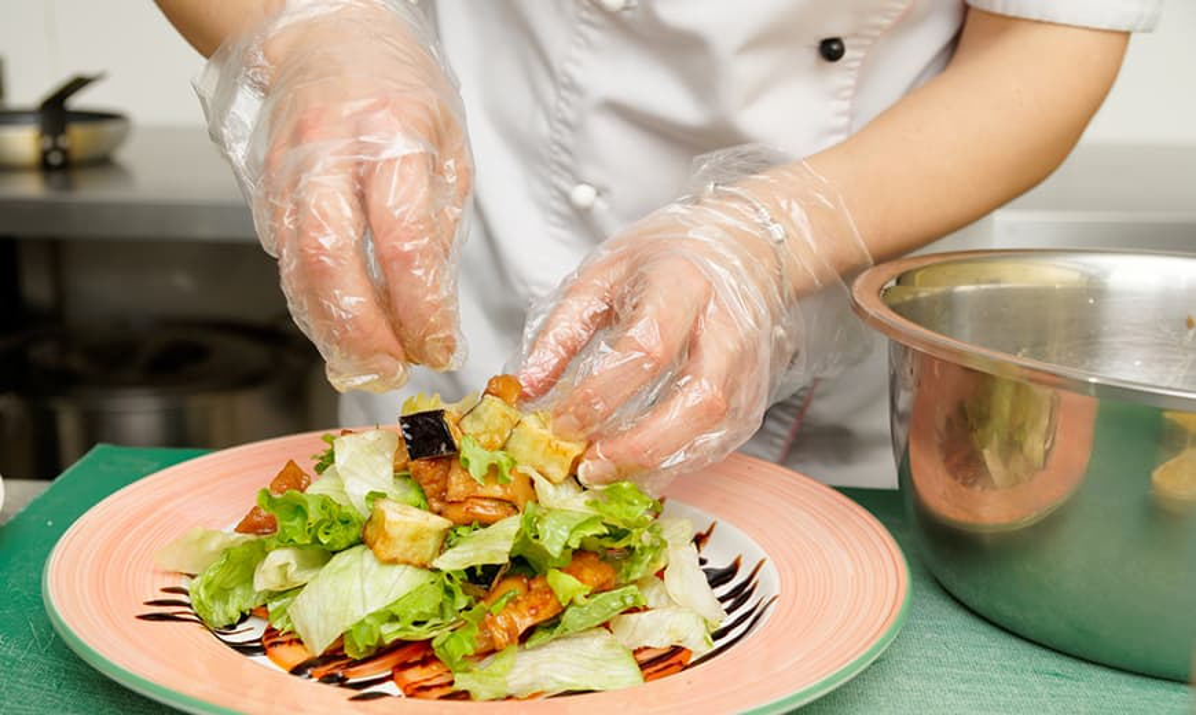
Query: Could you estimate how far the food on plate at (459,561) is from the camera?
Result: 623mm
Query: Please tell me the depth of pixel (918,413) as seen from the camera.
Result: 641mm
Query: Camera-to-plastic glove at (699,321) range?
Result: 677mm
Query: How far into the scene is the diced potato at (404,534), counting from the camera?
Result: 626mm
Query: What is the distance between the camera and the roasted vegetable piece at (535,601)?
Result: 622mm
